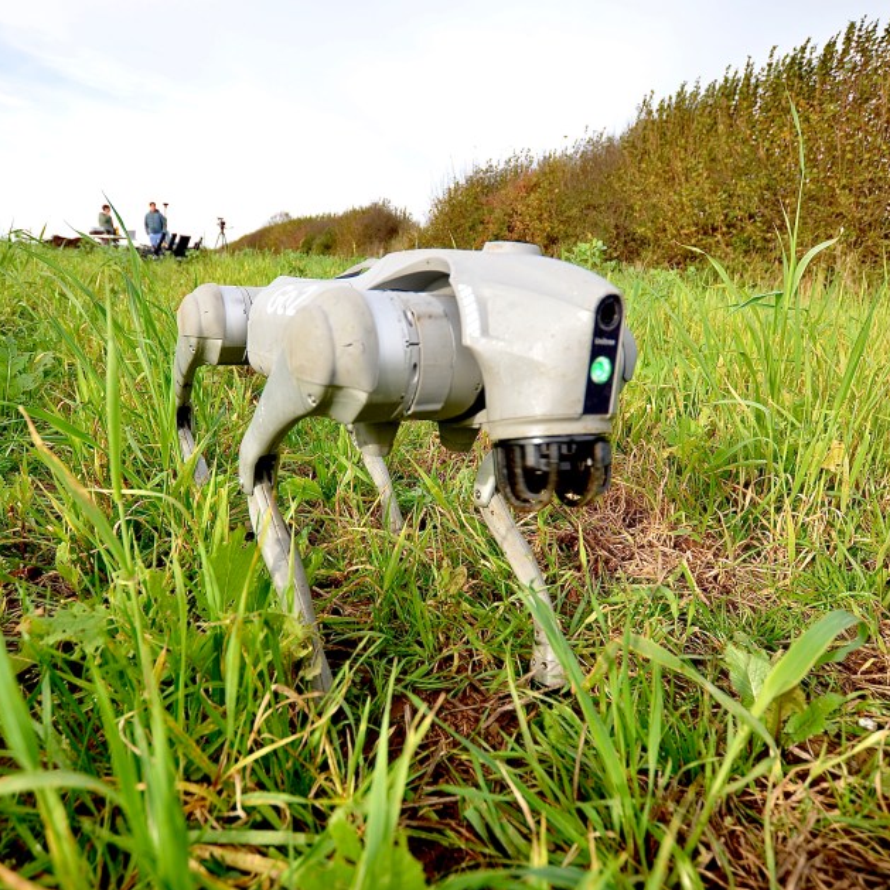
At its longest, the black lens housing located at x=552, y=470 measures roughly 0.11 meters.
The black lens housing located at x=552, y=470 has a depth from the camera of 0.73 meters.
From the viewpoint of this photo, the quadruped robot located at x=425, y=370 is 0.77 meters away.
